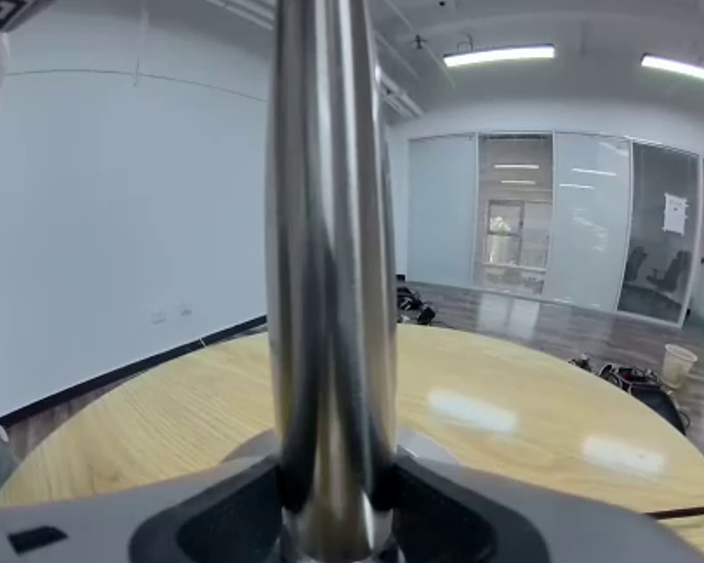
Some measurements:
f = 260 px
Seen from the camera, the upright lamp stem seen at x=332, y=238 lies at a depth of 6 centimetres.
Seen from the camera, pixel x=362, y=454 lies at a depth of 6 centimetres.
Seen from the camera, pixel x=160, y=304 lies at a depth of 173 centimetres.
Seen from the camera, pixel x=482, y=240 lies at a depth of 395 centimetres.
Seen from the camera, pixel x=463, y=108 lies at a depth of 369 centimetres.
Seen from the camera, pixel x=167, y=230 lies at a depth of 176 centimetres.
